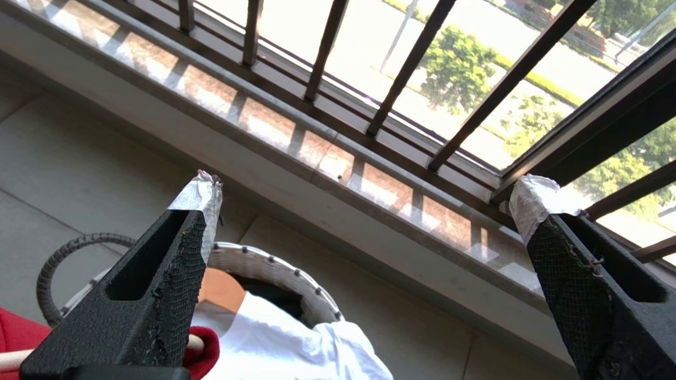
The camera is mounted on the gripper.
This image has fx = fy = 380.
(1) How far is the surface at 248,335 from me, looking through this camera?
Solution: Looks like 475 millimeters.
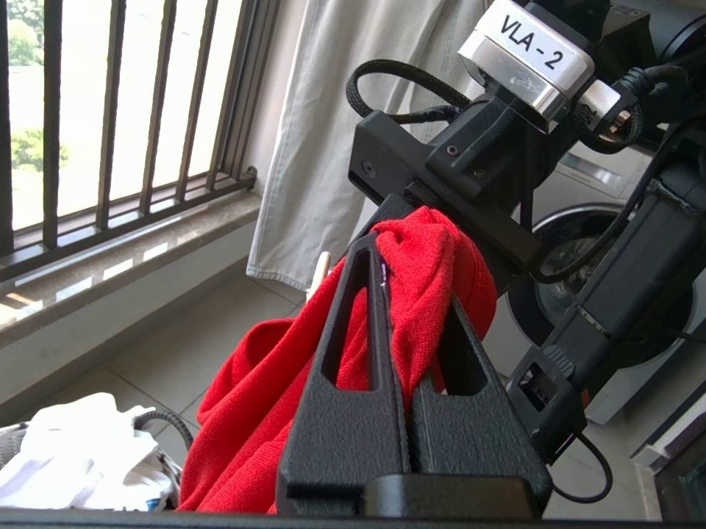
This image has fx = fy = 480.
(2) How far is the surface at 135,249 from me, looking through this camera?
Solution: Looks like 1144 millimeters.
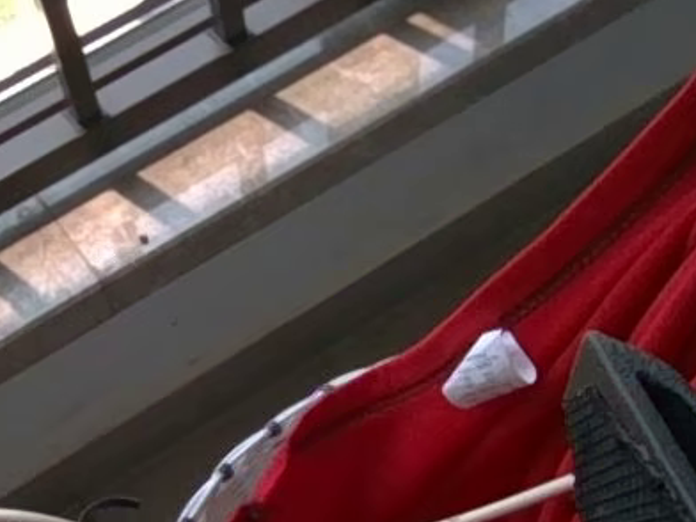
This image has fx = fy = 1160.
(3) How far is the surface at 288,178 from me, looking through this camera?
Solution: Looks like 910 millimeters.
